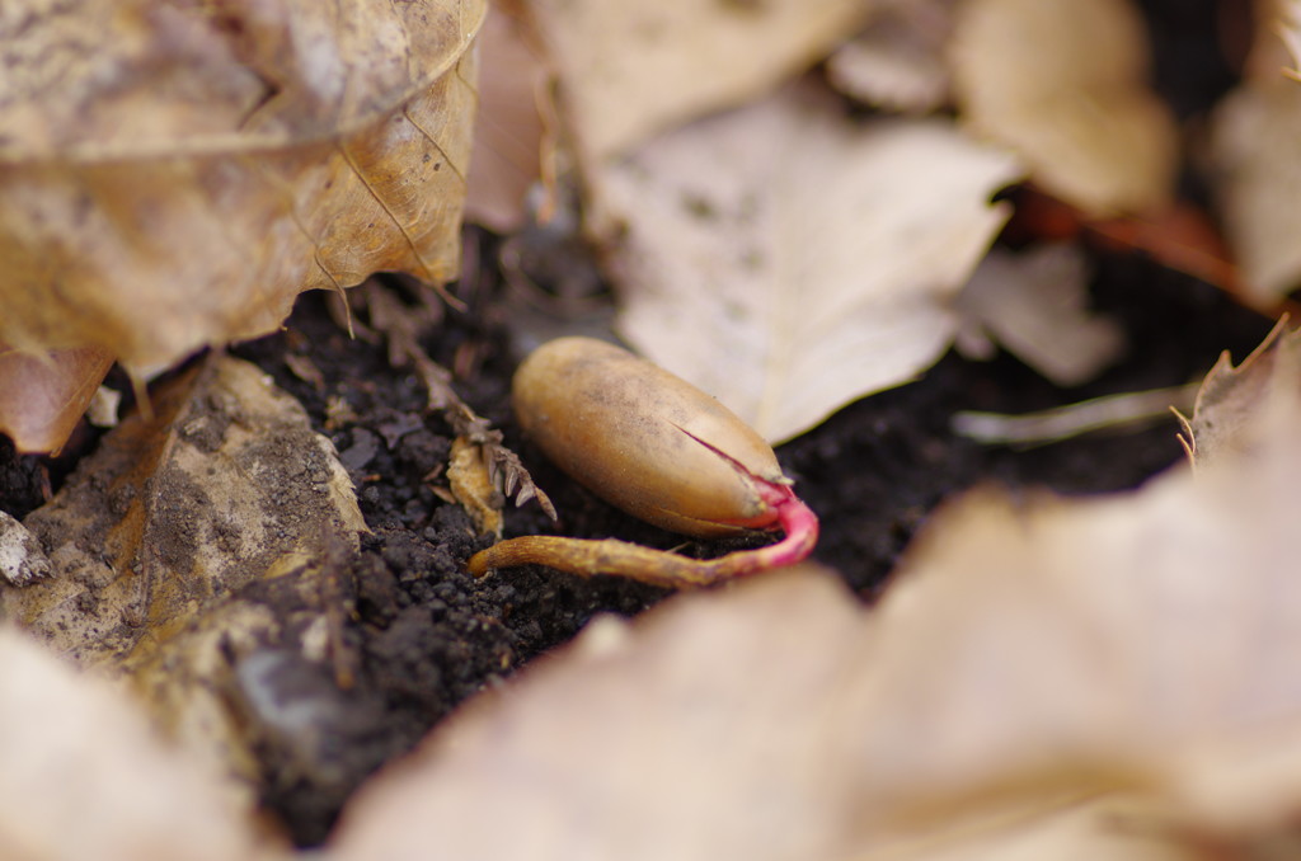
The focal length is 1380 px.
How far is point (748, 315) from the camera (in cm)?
12.8
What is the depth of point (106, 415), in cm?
10.4
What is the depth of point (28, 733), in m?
0.074
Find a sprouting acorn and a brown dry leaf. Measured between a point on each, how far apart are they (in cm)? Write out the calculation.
Sprouting acorn: pixel (649, 469), depth ≈ 10.0 cm
Brown dry leaf: pixel (795, 252), depth ≈ 13.5 cm
Offset across the image ≈ 2.5 cm
Depth offset = 13.5 - 10.0 = 3.5 cm
Total distance = √(offset across the image² + depth offset²) = √(2.5² + 3.5²) = 4.3 cm
